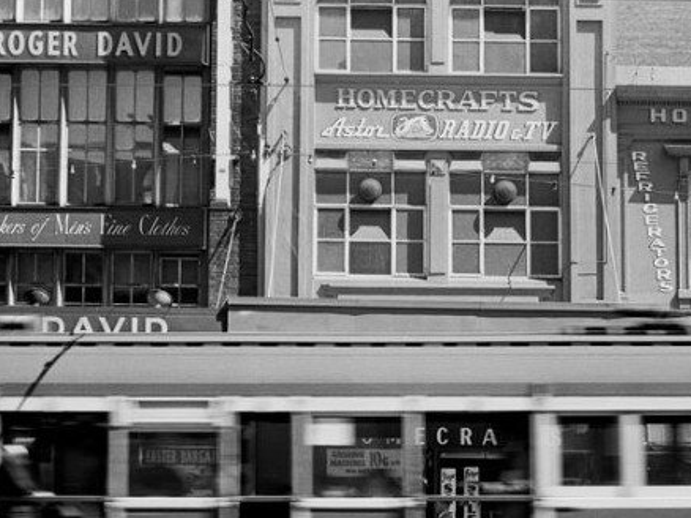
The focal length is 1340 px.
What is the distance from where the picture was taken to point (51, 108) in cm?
2383

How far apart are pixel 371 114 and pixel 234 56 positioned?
273 centimetres

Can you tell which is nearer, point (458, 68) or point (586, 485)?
point (586, 485)

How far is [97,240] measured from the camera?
920 inches

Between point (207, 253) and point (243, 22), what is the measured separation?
13.7ft

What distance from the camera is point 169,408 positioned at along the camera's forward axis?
33.5 ft

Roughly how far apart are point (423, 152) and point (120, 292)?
585cm

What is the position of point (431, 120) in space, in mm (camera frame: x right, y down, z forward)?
(1481, -2379, 23311)

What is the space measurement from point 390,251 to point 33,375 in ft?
43.4

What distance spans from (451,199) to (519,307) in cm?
289

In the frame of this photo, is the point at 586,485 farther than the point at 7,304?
No

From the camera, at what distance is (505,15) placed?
2377cm

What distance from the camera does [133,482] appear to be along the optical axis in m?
10.1

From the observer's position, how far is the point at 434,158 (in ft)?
76.3

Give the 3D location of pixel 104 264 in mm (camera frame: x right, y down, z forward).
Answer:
(-4252, 96, 23637)

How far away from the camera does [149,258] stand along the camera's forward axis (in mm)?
23727

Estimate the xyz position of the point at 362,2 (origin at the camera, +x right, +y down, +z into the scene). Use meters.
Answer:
(0.29, -4.47, 23.62)

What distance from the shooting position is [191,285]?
23.7 meters

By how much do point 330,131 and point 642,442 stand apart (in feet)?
44.9

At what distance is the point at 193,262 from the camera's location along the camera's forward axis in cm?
2373

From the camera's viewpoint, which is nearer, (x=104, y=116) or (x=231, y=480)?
(x=231, y=480)
